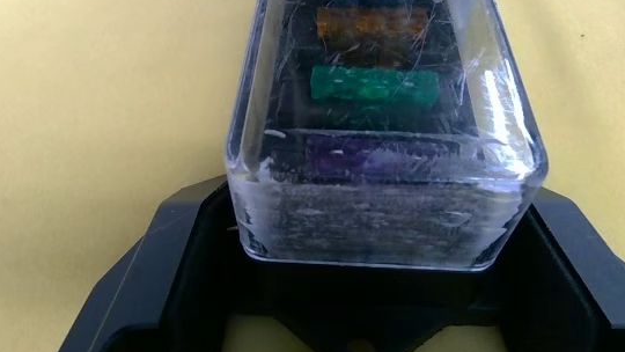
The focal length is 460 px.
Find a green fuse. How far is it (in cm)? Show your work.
Position in the image: (331, 82)
Opposite edges: (310, 83), (437, 89)
Span in the image = sqrt((437 - 310)^2 + (89 - 83)^2) = 127 px
True span: about 1.8 cm
Distance from the camera = focal length * true span / span in the image = 460 * 1.8 / 127 = 6.5 cm
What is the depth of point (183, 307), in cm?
6.0
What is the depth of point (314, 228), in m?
0.062
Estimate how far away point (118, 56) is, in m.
0.129
